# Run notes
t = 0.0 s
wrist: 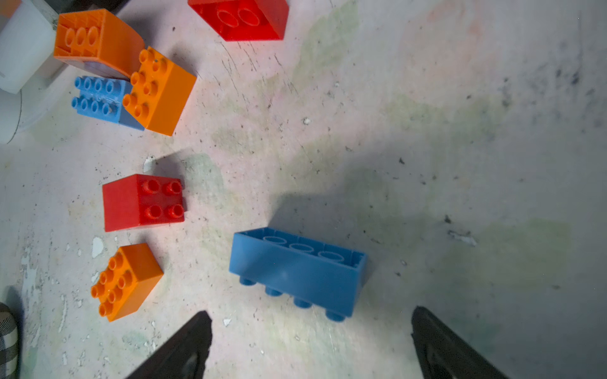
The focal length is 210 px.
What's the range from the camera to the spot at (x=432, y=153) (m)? 0.104 m.
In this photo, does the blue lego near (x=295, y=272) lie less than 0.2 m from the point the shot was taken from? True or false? True.
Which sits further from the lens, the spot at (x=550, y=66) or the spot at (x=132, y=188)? The spot at (x=132, y=188).
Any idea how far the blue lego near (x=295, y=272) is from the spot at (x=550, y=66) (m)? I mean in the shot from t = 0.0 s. 0.135 m.
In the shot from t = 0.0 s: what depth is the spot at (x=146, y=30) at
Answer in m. 0.190 m.
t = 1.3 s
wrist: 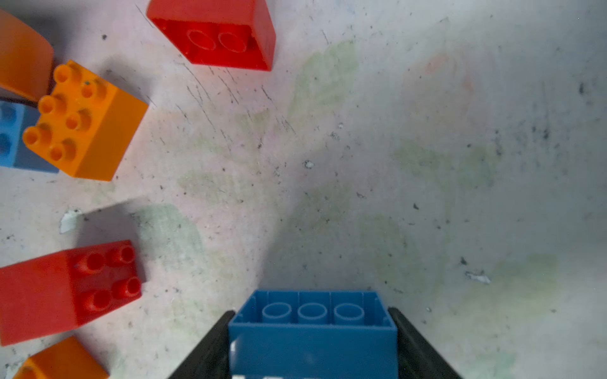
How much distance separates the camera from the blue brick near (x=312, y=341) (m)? 0.075 m.
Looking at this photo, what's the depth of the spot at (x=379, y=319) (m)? 0.091 m.
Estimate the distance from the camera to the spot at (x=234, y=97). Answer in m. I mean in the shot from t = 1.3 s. 0.121 m.
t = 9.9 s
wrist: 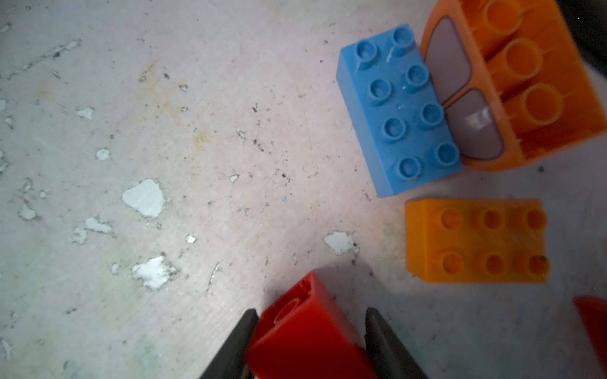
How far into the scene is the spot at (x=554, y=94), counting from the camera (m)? 0.072 m.
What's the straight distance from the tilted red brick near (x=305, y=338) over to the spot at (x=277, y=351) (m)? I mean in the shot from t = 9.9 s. 0.010 m.
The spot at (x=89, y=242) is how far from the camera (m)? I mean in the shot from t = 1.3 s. 0.126 m.
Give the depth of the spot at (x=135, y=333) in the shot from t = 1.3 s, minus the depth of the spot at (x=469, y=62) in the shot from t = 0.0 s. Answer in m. 0.021 m.
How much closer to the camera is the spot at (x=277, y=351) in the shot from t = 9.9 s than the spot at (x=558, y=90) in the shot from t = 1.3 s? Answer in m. 0.032 m.
